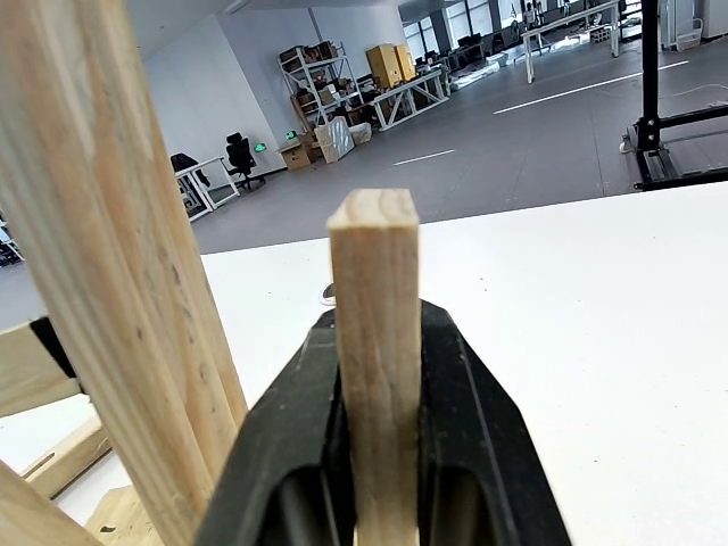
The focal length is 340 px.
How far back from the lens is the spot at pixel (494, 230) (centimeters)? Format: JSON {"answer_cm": 34.5}
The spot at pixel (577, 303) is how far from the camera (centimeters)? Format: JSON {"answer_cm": 23.0}
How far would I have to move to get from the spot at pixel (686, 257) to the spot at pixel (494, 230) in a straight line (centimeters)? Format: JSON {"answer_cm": 15.1}
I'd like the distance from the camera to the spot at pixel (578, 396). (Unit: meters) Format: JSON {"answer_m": 0.179}
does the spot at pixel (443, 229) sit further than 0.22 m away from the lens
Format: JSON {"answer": true}
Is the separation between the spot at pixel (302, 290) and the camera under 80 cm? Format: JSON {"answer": true}
